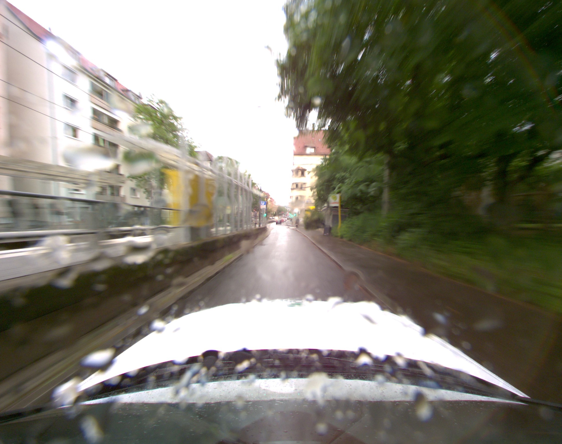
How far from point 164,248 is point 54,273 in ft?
6.85

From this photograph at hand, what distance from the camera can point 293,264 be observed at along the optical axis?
284 inches

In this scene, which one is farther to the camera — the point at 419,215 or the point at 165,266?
the point at 419,215

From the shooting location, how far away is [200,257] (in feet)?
20.5

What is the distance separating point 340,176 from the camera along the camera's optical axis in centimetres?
1640

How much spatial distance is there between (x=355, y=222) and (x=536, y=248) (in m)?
9.42

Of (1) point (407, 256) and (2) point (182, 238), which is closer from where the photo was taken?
(2) point (182, 238)

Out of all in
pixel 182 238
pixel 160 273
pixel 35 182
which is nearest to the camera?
pixel 160 273

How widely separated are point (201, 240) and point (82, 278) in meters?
3.50

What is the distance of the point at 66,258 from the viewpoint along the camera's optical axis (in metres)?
2.97

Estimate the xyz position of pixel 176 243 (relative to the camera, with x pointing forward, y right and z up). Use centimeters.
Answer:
(526, -272, -57)

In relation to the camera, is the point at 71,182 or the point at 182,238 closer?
the point at 182,238

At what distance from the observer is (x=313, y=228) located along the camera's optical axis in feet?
106

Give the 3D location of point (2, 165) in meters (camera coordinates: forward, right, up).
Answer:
(8.70, -11.67, 2.25)

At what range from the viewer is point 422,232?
7053 mm

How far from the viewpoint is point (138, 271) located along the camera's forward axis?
3528 millimetres

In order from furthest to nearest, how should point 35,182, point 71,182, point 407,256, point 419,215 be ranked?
point 35,182
point 71,182
point 407,256
point 419,215

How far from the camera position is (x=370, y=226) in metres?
10.3

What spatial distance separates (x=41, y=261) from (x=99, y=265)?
0.75m

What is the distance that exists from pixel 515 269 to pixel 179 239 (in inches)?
298

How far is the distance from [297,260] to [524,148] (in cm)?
631

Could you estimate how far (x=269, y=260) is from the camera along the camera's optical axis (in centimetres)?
797

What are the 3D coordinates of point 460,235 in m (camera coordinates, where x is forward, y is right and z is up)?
(5.80, 4.84, -0.39)
